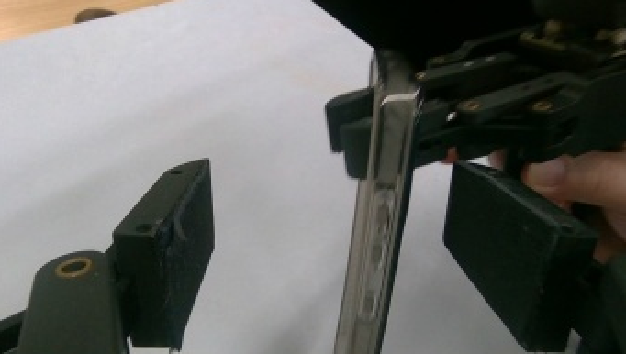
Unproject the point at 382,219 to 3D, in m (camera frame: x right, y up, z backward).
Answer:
(0.017, -0.011, -0.102)

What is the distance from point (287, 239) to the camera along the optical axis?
0.291 m

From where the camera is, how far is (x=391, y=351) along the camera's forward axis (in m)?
0.268

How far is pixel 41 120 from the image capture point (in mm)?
273

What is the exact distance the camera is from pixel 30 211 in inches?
9.16

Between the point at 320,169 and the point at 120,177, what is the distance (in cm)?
15.9

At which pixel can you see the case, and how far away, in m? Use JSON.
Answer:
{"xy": [379, 239], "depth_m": 0.103}

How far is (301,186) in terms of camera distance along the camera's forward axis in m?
0.326

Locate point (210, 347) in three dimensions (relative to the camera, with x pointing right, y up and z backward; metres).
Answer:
(-0.060, -0.099, -0.226)

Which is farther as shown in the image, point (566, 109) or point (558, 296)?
point (566, 109)

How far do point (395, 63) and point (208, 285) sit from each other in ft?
0.627

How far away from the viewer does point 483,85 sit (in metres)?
0.186

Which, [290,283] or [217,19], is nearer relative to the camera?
[290,283]

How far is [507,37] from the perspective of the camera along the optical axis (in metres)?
0.196

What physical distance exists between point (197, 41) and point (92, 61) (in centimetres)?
10.4

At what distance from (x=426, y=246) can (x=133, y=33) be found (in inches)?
12.82

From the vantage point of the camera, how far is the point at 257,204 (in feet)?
0.984

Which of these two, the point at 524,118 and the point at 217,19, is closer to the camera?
the point at 524,118
